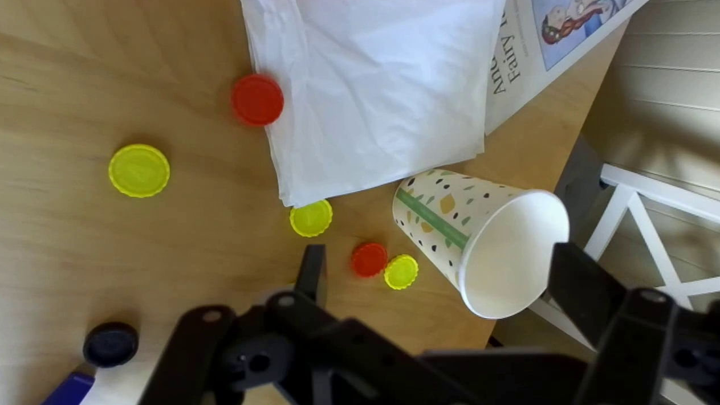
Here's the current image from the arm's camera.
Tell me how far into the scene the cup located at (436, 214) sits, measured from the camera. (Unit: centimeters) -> 27.9 centimeters
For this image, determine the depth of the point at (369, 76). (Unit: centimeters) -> 28.1 centimeters
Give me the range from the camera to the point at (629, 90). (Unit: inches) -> 43.7 inches
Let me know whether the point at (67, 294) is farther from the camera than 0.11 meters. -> yes
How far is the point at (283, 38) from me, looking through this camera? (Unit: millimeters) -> 250 millimeters
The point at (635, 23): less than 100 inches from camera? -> yes
